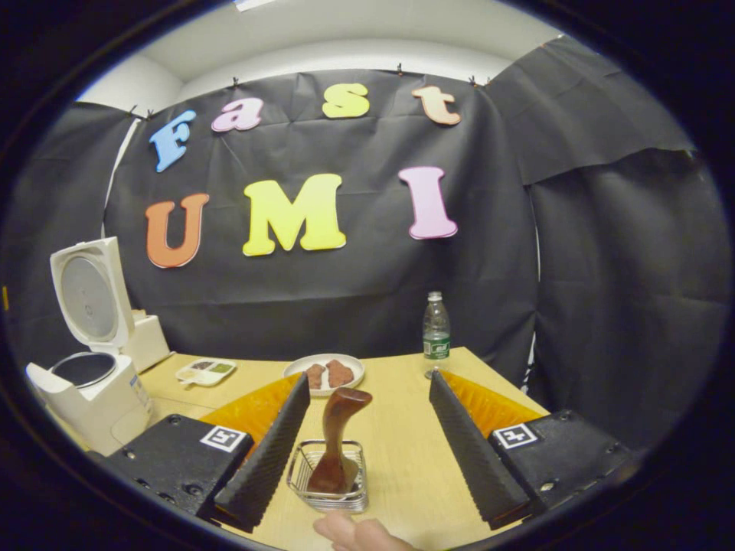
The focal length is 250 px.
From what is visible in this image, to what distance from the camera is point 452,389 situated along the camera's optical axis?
0.116 metres

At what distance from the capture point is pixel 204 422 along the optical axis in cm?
6.5

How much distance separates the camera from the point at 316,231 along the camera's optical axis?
765mm

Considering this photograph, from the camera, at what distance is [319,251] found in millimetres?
767

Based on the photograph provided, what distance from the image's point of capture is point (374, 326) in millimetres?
789

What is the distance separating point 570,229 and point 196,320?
1.340 metres

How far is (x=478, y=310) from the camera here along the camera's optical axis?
82.7 centimetres

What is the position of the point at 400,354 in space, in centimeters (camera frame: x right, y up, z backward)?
(11.6, -31.1, -80.8)

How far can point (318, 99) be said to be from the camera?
71.9cm

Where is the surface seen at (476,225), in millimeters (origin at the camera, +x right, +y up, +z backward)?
(390, 205, -803)

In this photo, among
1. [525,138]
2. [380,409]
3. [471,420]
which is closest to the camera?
[471,420]

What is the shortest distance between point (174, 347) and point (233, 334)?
0.304 m

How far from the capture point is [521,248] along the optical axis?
31.24 inches

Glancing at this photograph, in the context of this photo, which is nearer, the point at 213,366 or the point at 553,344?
the point at 213,366

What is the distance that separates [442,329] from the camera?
19.80 inches

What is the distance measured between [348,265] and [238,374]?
19.65 inches

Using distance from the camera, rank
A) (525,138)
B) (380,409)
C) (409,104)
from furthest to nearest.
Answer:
(409,104) → (525,138) → (380,409)

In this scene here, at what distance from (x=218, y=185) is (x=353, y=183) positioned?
48.8 cm

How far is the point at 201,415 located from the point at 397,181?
92.3 centimetres

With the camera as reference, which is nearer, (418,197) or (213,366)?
(213,366)

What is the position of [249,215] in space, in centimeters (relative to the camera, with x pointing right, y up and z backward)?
(-38.9, 22.9, -73.0)

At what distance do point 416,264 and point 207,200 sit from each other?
0.777 m

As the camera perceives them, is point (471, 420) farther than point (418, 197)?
No
